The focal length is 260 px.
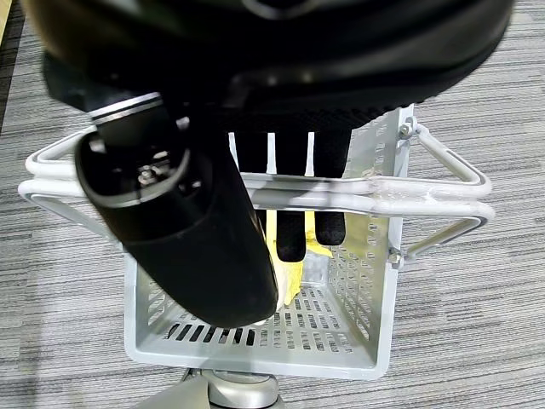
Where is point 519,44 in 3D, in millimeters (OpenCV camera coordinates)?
(783, -531, 795)

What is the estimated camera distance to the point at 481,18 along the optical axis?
1.85 inches

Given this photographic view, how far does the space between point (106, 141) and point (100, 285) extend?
71.0 centimetres

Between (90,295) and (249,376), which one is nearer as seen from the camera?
(249,376)

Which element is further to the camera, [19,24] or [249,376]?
[19,24]

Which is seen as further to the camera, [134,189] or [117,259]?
[117,259]

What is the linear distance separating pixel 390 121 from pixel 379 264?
5.90 inches

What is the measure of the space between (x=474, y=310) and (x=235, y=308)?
2.336 feet

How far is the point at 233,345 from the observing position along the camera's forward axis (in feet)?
0.930

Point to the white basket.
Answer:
(255, 341)

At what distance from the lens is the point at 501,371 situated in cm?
54.9

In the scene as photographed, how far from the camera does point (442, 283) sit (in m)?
0.601

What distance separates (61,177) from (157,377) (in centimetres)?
58.9

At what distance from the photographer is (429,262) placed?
24.24 inches

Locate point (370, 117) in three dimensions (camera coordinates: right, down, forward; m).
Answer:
(0.028, -0.027, 0.073)

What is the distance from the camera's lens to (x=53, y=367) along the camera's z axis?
575mm

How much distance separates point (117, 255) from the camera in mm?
643

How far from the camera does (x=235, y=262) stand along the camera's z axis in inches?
2.88
